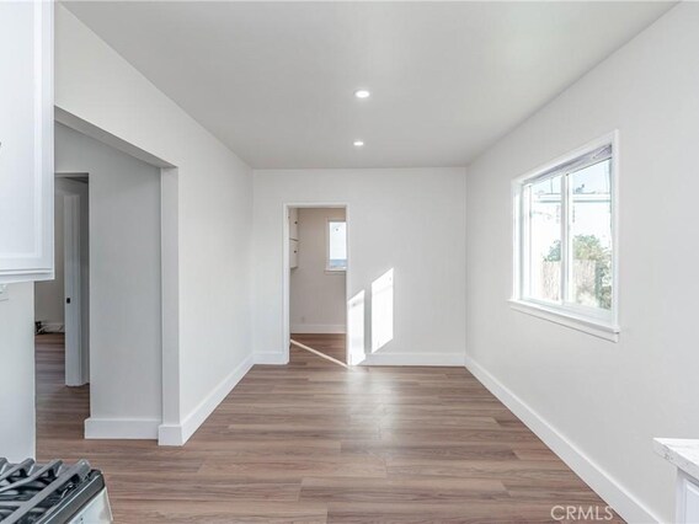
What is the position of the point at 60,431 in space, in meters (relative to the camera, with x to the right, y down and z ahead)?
(-2.33, 1.36, 3.16)

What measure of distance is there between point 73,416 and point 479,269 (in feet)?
14.0

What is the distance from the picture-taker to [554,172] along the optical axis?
3047 millimetres

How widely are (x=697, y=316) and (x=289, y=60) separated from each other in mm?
2282

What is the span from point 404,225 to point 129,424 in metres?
3.61

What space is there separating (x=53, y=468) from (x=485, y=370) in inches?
161

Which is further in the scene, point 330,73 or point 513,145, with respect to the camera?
point 513,145

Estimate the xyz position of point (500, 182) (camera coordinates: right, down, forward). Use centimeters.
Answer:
(145, -76, 396)

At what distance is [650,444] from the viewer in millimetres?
1999

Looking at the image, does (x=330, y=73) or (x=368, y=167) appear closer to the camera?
(x=330, y=73)

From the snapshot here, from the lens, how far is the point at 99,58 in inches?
78.1

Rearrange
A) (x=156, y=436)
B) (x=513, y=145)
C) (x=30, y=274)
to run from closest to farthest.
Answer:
(x=30, y=274) → (x=156, y=436) → (x=513, y=145)

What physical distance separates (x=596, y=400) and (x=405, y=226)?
3.09 metres

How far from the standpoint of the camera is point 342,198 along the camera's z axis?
16.9 feet

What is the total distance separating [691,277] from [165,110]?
10.0 feet

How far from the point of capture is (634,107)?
2.11m

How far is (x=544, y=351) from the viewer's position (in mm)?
3040

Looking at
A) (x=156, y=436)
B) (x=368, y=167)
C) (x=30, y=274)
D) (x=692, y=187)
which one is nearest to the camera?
(x=30, y=274)

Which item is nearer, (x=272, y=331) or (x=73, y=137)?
(x=73, y=137)

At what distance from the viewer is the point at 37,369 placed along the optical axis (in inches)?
194

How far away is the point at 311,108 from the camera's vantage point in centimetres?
298

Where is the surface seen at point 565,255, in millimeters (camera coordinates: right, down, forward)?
(1534, -48, 2946)

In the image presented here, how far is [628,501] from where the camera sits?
2126mm
